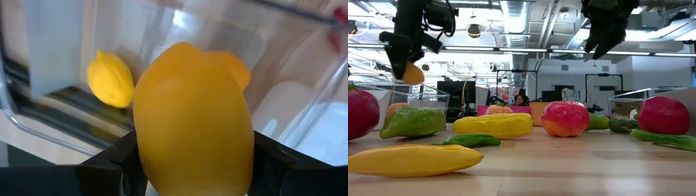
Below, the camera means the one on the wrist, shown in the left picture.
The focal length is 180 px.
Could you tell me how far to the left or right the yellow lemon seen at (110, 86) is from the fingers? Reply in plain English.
The left/right displacement of the yellow lemon seen at (110, 86) relative to the tool tip is 8.3 cm to the left.
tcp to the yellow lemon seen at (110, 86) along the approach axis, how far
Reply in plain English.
The approach depth from the fingertips to the yellow lemon seen at (110, 86) is about 9.4 cm.
